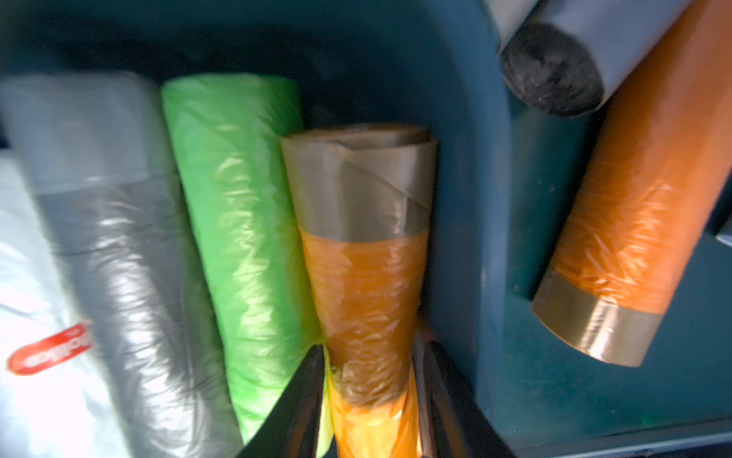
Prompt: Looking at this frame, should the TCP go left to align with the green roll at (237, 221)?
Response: Yep

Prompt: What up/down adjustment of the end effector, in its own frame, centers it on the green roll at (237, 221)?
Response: Up by 5.0 cm

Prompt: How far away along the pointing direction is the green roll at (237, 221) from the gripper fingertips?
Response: Approx. 1.1 cm

